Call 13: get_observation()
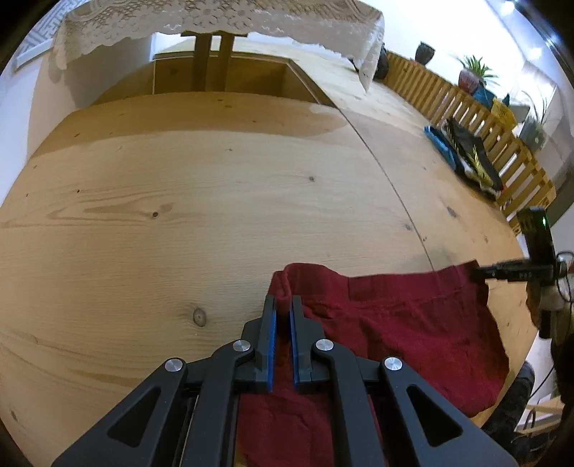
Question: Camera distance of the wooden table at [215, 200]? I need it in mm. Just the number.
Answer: 215

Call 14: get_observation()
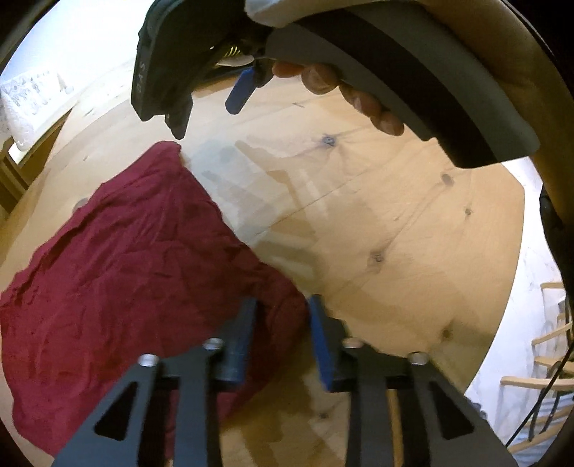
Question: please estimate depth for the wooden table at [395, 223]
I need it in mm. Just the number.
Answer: 158

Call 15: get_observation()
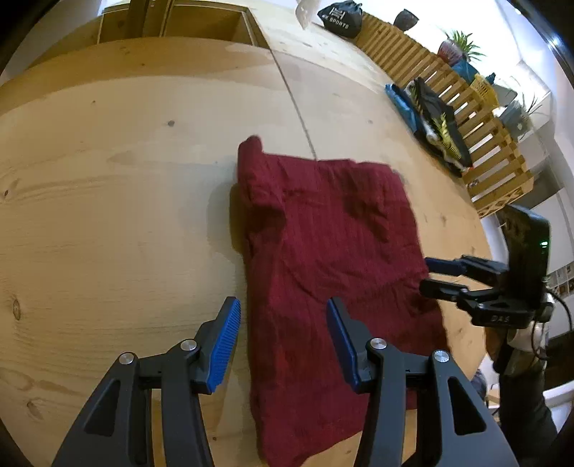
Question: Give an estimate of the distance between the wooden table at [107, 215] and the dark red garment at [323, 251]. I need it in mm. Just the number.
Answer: 160

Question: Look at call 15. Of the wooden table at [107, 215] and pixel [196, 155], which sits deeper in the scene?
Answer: pixel [196, 155]

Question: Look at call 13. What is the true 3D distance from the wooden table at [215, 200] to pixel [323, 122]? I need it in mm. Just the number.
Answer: 289

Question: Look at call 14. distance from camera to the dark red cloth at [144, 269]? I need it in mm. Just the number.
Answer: 138

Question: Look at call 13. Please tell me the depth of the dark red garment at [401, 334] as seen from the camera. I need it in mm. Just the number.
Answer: 170

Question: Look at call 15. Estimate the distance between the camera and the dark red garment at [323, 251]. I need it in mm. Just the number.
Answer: 162

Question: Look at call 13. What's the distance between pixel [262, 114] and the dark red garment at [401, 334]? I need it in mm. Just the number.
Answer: 380

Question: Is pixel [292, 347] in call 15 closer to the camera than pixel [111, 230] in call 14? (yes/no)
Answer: Yes

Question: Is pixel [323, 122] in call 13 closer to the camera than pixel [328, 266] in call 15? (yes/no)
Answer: No

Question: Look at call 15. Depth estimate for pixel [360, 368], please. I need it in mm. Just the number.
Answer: 66

